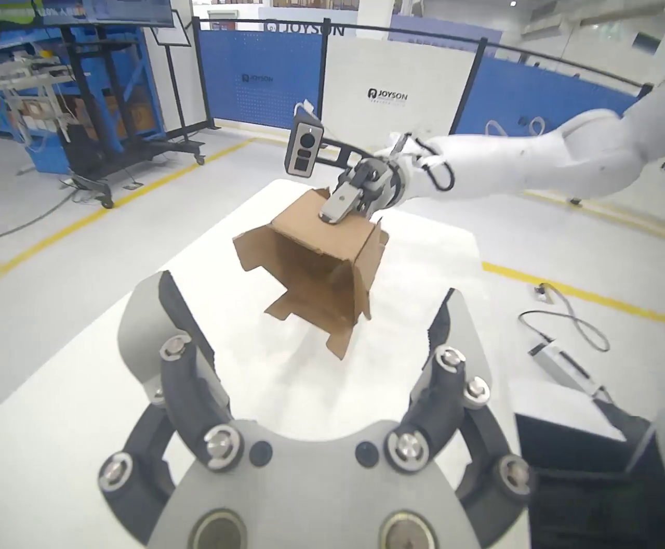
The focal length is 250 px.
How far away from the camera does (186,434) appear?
0.06m

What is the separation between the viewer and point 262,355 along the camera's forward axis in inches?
13.52

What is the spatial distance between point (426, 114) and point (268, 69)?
69.55 inches

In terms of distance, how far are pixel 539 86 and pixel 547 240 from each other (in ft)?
4.57

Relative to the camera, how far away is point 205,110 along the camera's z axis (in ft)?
10.21

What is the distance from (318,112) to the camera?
9.011ft

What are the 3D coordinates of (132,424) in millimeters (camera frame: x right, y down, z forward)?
(-204, 160, 260)

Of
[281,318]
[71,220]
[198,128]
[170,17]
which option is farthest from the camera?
[198,128]

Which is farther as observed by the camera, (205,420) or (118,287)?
(118,287)

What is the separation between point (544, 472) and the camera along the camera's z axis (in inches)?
20.56

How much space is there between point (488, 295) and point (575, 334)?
4.108 ft

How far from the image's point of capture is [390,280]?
0.49 m

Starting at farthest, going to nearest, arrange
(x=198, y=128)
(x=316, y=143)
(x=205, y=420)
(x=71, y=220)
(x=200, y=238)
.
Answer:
1. (x=198, y=128)
2. (x=71, y=220)
3. (x=200, y=238)
4. (x=316, y=143)
5. (x=205, y=420)

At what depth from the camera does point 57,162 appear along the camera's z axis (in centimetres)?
189.4

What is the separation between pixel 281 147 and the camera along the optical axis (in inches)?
113.29

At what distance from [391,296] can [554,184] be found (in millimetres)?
304

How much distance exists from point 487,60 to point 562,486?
2.95 meters

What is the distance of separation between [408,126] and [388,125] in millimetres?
213

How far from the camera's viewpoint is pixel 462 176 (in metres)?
0.34

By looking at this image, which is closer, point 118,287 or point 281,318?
point 281,318

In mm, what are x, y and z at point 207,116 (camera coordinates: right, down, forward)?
(-1438, -2134, 3160)

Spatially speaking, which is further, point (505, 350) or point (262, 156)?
point (262, 156)

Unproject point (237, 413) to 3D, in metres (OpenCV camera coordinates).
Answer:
(-0.094, 0.157, 0.286)
